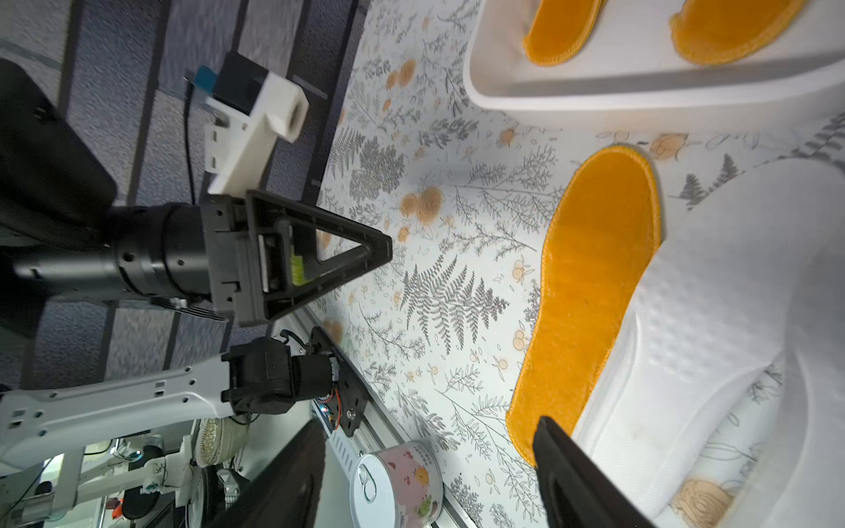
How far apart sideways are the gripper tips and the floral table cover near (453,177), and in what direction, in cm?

2.9cm to the right or so.

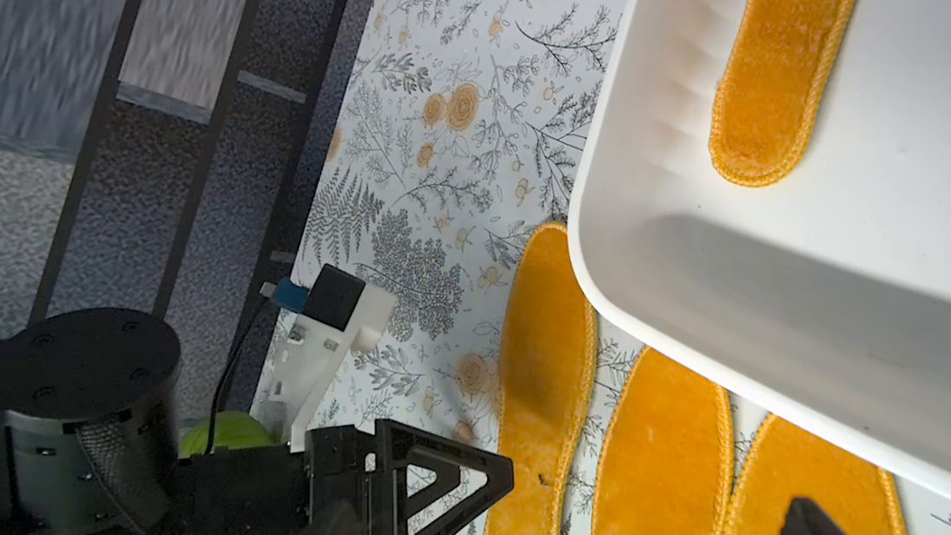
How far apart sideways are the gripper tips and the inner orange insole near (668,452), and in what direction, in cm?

5.3cm to the right or so.

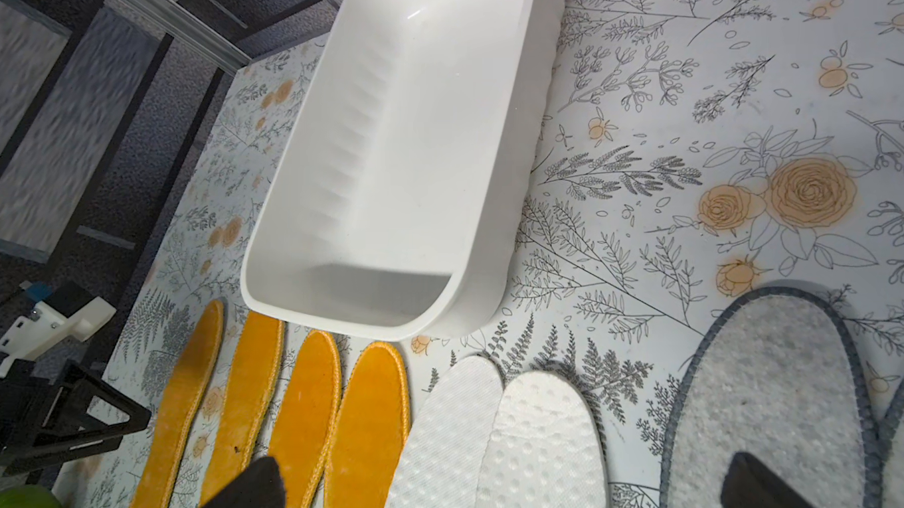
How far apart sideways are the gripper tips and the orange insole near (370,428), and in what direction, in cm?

9.6cm to the left or so.

